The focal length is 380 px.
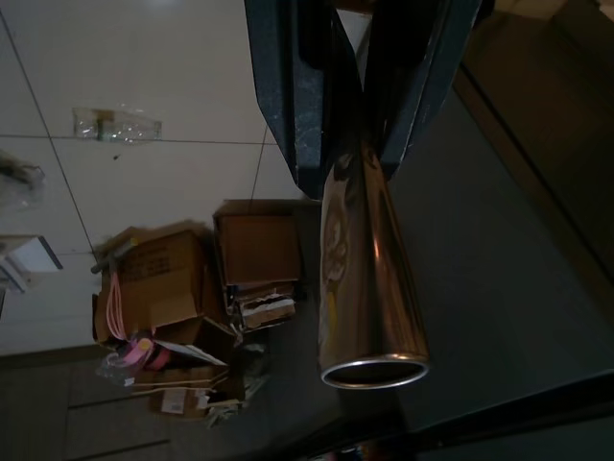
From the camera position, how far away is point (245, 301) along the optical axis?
1.260 m

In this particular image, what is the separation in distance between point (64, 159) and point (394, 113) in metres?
1.173

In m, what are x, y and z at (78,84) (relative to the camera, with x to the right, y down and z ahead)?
(-0.525, -0.358, 0.865)

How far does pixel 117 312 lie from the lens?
124.1 cm

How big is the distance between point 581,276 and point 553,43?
695 millimetres

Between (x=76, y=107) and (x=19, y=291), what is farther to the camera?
(x=19, y=291)

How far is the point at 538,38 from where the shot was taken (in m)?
0.878

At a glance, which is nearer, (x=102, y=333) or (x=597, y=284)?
(x=597, y=284)

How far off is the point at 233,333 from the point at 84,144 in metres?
0.788

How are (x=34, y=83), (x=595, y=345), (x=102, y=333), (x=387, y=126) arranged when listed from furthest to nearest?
(x=102, y=333)
(x=34, y=83)
(x=595, y=345)
(x=387, y=126)

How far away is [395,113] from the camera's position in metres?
0.076

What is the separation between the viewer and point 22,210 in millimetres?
1015

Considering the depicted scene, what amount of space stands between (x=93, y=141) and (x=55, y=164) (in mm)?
138

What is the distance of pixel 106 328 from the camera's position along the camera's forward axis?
123.9cm

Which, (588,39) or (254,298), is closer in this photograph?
(588,39)

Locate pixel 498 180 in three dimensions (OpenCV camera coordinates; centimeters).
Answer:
(28.7, -9.1, 57.3)

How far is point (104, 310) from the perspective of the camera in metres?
1.246

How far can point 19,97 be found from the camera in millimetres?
861

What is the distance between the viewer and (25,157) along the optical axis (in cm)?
98.9

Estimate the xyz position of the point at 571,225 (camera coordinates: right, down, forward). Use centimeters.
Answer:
(36.1, -2.1, 52.2)

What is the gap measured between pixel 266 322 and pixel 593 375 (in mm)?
1007

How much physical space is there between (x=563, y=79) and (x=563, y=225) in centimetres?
48.8

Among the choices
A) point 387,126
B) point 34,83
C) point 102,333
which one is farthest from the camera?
point 102,333
